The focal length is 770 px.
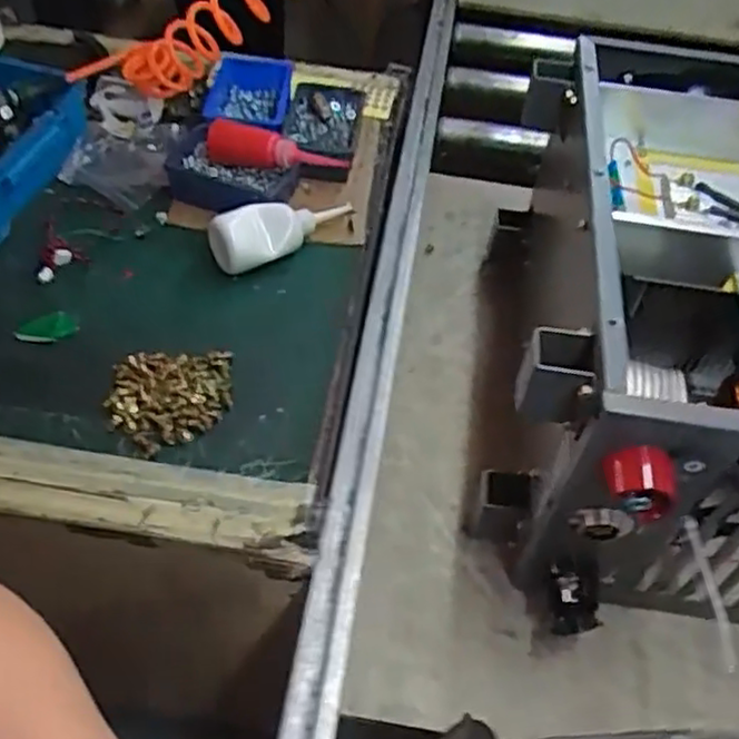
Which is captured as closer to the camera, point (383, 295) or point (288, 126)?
point (383, 295)

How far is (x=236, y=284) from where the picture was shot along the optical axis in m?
0.865

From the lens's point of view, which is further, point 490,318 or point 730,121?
point 490,318

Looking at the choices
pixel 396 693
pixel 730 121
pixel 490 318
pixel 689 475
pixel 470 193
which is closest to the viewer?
pixel 689 475

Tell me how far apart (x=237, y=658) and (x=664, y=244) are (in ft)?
1.888

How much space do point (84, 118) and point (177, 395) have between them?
0.478 metres

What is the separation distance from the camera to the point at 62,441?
2.368 feet

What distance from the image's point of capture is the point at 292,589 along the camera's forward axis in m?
0.695

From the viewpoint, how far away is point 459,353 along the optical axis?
0.825 metres

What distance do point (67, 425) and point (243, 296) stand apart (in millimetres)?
231

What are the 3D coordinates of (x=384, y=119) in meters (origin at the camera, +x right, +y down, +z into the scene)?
(0.022, -0.360, 1.110)

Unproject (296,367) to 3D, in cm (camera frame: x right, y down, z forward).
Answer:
(-7.5, -0.2, 79.0)

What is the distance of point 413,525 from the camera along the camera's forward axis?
691 mm

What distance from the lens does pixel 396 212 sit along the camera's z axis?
100.9cm

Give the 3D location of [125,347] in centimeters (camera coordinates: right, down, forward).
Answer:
(-25.1, -2.2, 78.7)

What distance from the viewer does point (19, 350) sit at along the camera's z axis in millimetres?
793

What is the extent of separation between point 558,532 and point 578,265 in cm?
28.4

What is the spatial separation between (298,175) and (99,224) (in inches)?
9.59

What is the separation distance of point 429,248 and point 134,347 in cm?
37.5

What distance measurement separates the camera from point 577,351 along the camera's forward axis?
53.5cm

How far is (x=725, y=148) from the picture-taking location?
782 millimetres

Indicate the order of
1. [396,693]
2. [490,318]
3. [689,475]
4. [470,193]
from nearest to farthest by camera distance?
[689,475] < [396,693] < [490,318] < [470,193]
